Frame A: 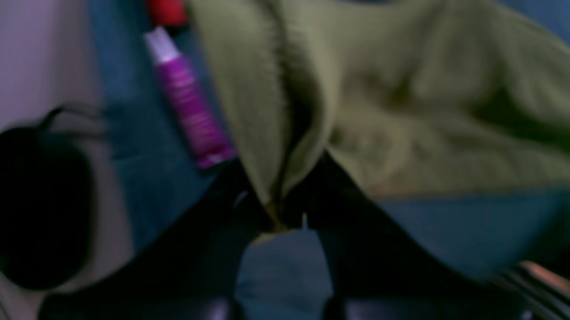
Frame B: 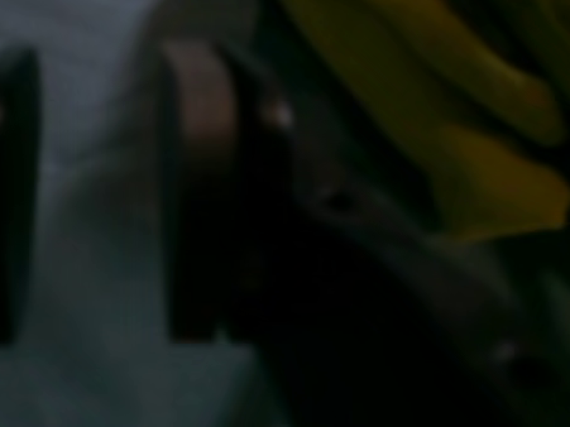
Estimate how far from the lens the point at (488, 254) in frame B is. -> 25.2 cm
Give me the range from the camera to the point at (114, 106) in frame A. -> 14.1 cm
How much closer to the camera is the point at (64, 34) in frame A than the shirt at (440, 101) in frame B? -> 6.4 cm
